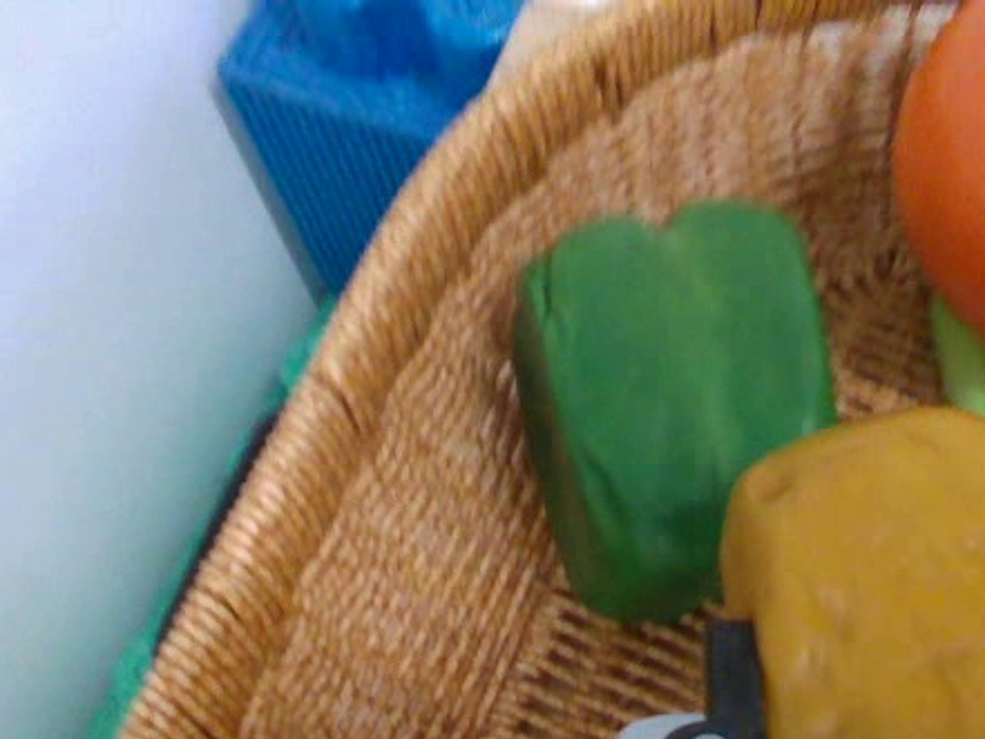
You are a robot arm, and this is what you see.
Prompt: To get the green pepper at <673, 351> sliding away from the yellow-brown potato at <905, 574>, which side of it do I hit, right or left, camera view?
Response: right

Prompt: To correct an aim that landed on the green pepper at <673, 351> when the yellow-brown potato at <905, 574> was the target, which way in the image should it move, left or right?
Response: right

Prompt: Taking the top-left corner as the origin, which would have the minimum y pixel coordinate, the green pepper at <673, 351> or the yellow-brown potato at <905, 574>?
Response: the green pepper

